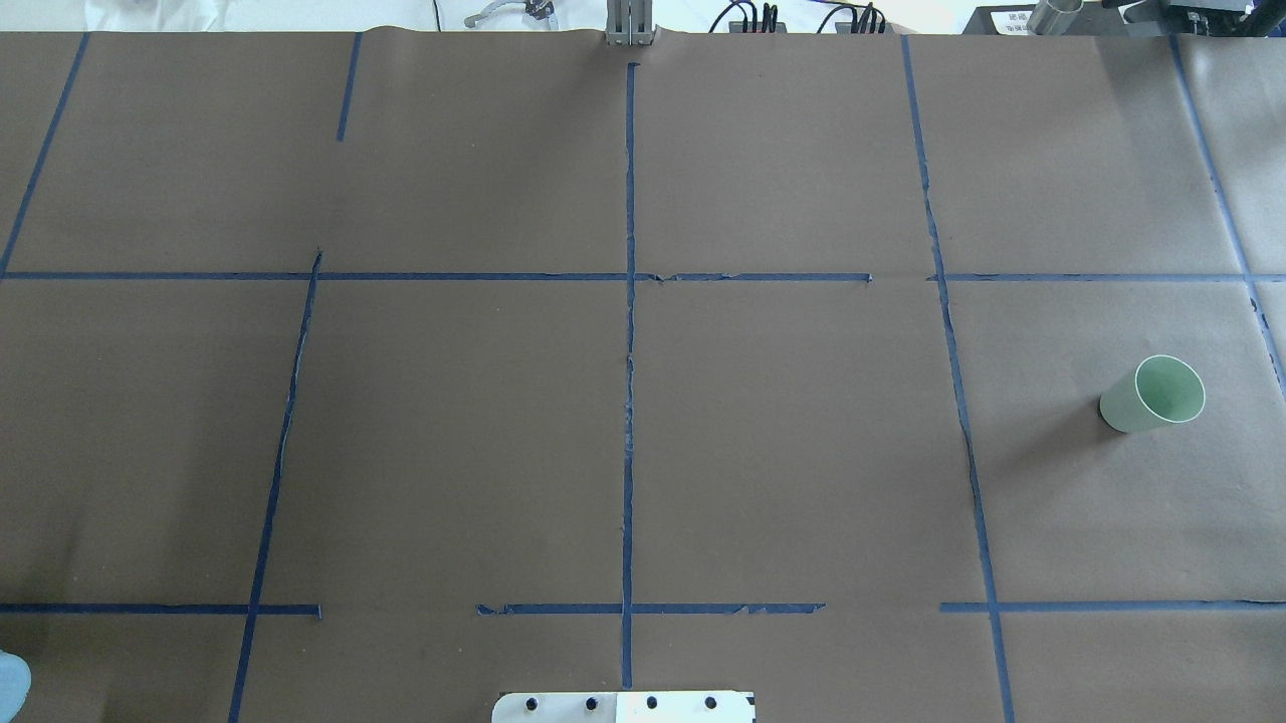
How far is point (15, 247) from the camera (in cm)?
89.8
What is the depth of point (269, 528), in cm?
78.4
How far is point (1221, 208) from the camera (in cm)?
94.0
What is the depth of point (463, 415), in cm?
83.2
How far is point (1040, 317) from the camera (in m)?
0.887
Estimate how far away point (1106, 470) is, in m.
0.818
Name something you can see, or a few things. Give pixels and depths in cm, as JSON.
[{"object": "metal cup", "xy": [1045, 18], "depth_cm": 107.7}, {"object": "aluminium frame post", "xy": [629, 21], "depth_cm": 98.6}]
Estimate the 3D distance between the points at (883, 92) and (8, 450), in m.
1.197
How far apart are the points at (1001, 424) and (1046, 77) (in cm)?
54.9
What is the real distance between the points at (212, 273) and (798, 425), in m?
0.760
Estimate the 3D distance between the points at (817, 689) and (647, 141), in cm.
71.4
